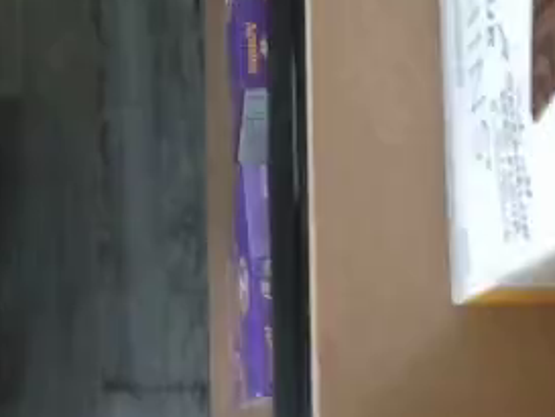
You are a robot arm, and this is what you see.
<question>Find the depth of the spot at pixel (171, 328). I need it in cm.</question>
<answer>The camera is 98.1 cm from the spot at pixel (171, 328).</answer>
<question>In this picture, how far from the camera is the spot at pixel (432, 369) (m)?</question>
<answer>It's roughly 0.255 m from the lens.</answer>
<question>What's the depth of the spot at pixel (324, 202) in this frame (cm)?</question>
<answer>Looks like 26.1 cm.</answer>
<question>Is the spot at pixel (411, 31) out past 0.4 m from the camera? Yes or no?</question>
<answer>No</answer>
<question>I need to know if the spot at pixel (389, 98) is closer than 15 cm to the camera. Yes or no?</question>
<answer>No</answer>
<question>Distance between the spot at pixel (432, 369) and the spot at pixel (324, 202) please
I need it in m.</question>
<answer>~0.042 m</answer>
